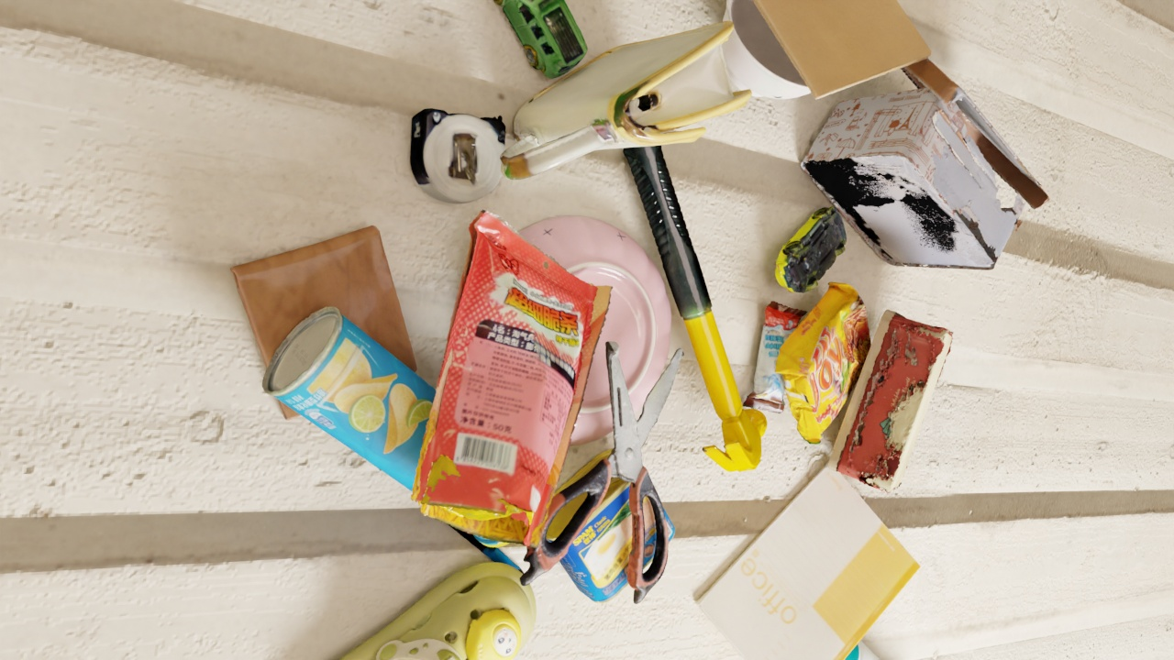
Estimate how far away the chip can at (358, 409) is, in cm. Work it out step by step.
Edges: (284, 338), (424, 434)
Real size across the line of sight ≈ 12.0 cm
Size in the image = √((424 - 284)² + (434 - 338)²) = 170 px
Focal length ≈ 840 px
Depth = focal length × real size / size in the image = 840 × 12.0 / 170 = 59.3 cm
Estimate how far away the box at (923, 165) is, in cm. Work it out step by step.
Edges: (848, 101), (992, 268)
Real size across the line of sight ≈ 20.8 cm
Size in the image = √((992 - 848)² + (268 - 101)²) = 221 px
Depth = focal length × real size / size in the image = 840 × 20.8 / 221 = 79.1 cm
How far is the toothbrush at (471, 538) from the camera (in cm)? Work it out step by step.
Edges: (404, 472), (520, 571)
Real size across the line of sight ≈ 11.9 cm
Size in the image = √((520 - 404)² + (571 - 472)²) = 153 px
Depth = focal length × real size / size in the image = 840 × 11.9 / 153 = 65.3 cm
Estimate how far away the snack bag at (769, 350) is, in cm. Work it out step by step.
Edges: (786, 305), (761, 411)
Real size across the line of sight ≈ 10.3 cm
Size in the image = √((786 - 761)² + (411 - 305)²) = 109 px
Depth = focal length × real size / size in the image = 840 × 10.3 / 109 = 79.4 cm
